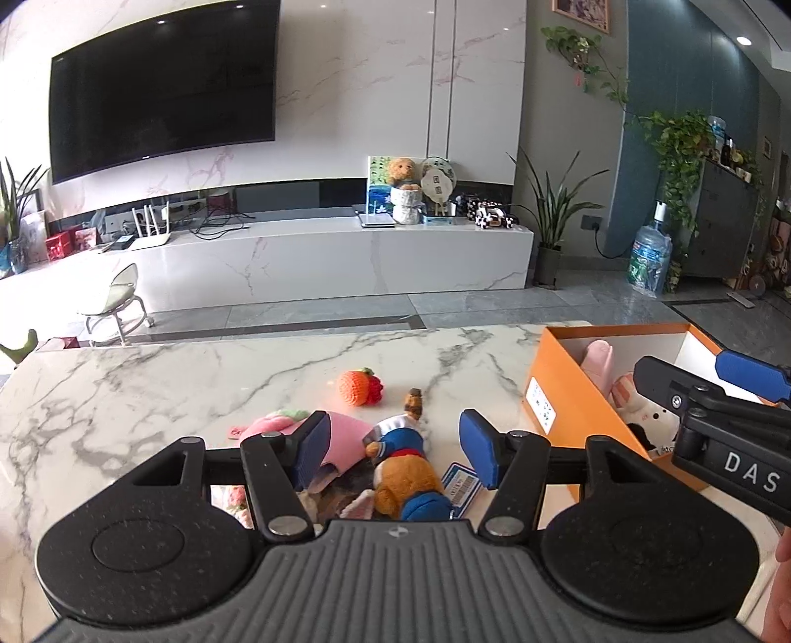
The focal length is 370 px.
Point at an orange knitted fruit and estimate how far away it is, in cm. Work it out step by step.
Location: (358, 387)
Endpoints: (338, 390), (383, 386)
Span in the image = sqrt((383 - 338)**2 + (390 - 386)**2) = 45 px
Physical span ~ 5.5 cm
Depth = focal length * physical span / span in the image = 370 * 5.5 / 45 = 45.2 cm
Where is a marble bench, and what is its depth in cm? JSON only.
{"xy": [149, 376], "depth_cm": 46.9}
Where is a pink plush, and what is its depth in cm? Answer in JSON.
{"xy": [346, 435], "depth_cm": 33.5}
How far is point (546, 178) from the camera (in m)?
1.713
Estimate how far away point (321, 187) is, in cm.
165.1
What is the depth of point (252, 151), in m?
1.457
